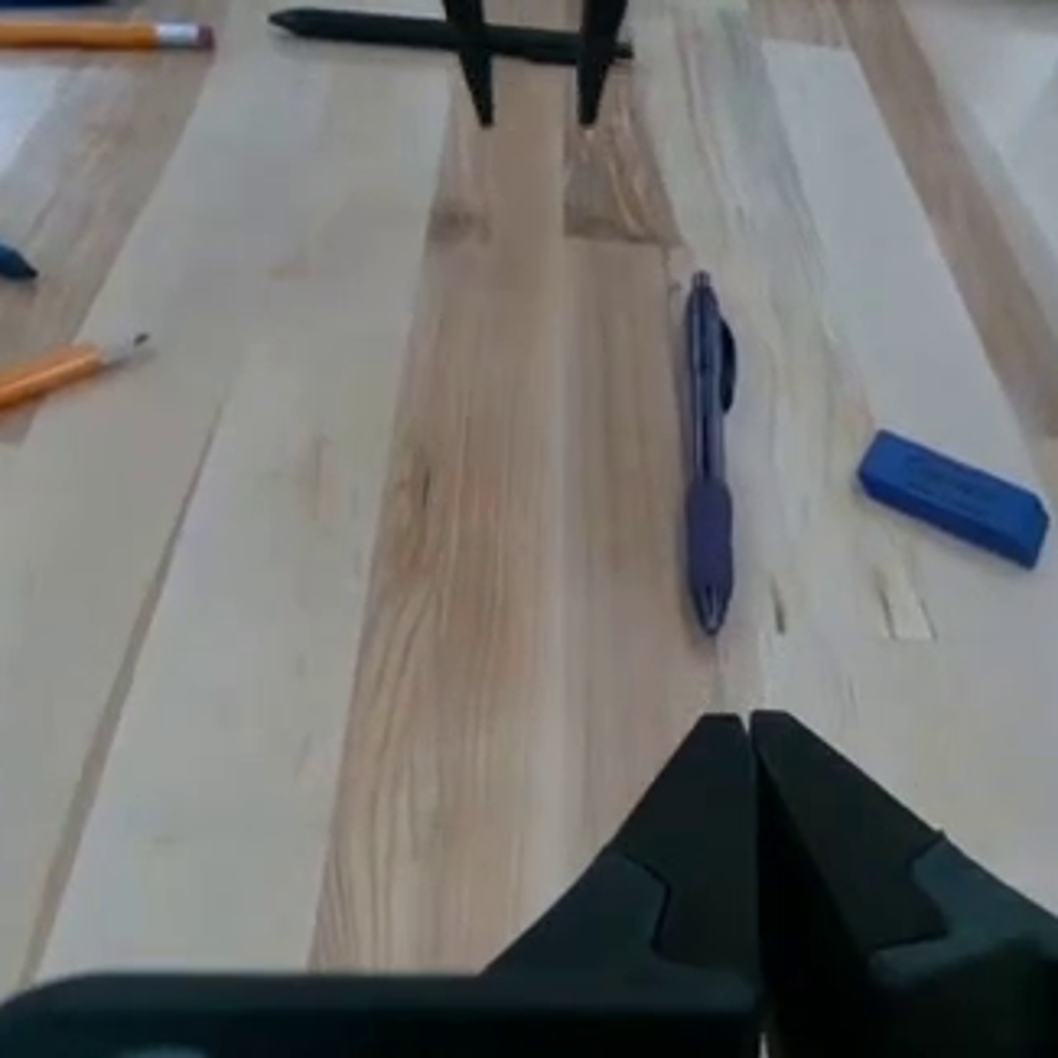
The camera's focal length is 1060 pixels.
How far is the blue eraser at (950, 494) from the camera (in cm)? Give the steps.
Physical span ≈ 5.0 cm
Opposite edges: (863, 457), (1042, 535)
Span in the image = √((1042 − 863)² + (535 − 457)²) = 195 px
Depth = focal length × physical span ÷ span in the image = 1060 × 5.0 ÷ 195 = 27.2 cm
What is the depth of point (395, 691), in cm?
22.2
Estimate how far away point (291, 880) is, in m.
0.19
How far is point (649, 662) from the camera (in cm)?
23.6
